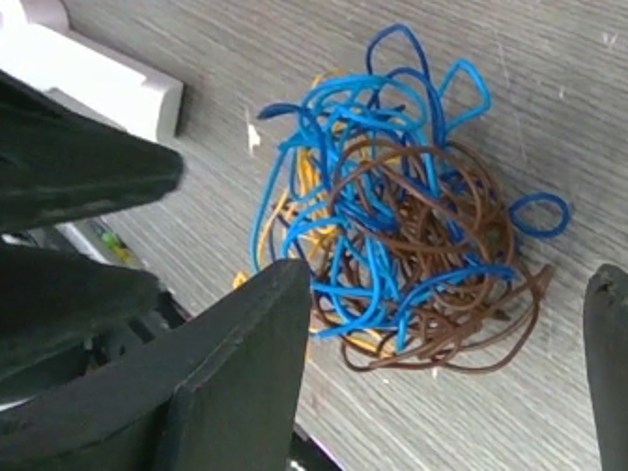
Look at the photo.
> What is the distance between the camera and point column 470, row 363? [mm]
~279 mm
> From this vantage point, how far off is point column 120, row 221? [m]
~0.477 m
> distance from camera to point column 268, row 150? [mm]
~367 mm
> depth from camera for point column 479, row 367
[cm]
~27.4 cm
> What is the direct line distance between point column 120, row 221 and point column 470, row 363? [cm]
~26.0 cm
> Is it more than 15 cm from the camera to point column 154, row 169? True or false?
True
